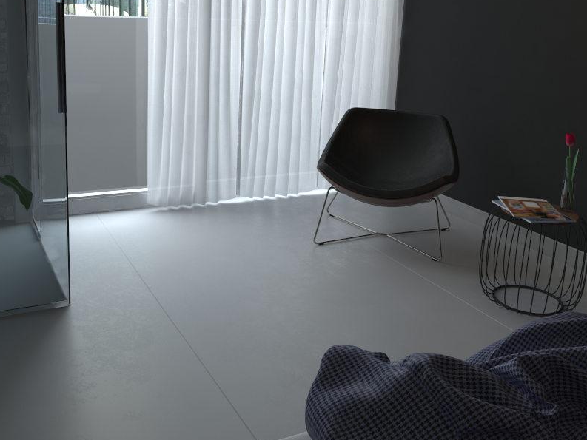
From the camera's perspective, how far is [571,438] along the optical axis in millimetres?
1298

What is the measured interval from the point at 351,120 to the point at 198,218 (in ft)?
3.63

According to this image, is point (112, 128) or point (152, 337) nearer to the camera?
point (152, 337)

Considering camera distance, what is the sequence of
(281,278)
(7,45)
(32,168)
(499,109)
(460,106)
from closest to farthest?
(7,45), (32,168), (281,278), (499,109), (460,106)

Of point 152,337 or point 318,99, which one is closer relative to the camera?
point 152,337

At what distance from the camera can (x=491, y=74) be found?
3.89 metres

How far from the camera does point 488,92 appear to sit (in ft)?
12.9

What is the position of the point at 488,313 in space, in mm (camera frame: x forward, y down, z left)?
(2992, 407, -858)

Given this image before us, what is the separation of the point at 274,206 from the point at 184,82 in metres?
1.00

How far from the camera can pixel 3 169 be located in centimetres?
251

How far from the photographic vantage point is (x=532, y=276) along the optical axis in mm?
3422

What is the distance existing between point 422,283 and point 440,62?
1.70 m

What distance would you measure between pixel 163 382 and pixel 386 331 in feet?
3.13

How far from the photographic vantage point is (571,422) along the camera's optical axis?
1332 mm

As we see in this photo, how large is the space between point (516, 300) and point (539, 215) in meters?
0.46

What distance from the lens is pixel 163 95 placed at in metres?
3.83

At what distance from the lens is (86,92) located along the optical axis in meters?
3.78

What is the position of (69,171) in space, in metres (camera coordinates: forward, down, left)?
(3.88, -0.29, 1.35)

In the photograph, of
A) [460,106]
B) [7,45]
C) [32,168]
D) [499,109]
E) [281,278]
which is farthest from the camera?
[460,106]

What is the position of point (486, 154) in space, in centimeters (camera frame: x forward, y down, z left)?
(402, -40, -117)

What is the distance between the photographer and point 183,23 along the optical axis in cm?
377

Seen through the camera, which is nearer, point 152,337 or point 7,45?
point 7,45

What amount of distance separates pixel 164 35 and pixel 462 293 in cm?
217
